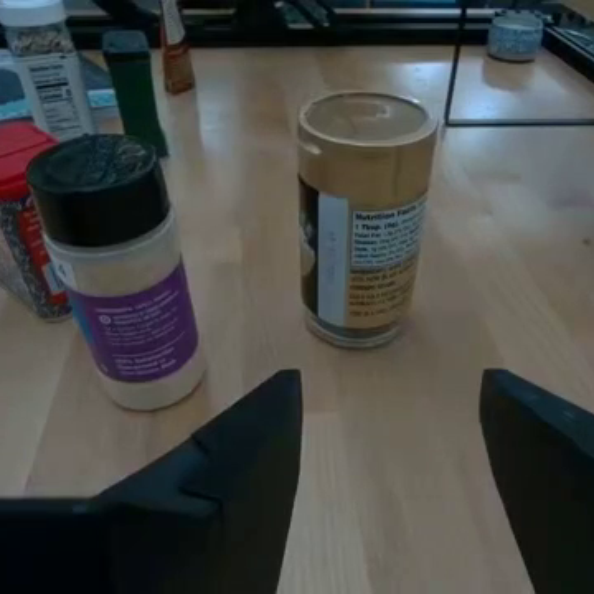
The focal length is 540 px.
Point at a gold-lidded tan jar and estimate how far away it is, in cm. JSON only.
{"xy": [363, 131], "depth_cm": 22.4}
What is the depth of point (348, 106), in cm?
23.6
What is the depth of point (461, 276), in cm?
32.5
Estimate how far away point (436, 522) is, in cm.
20.8
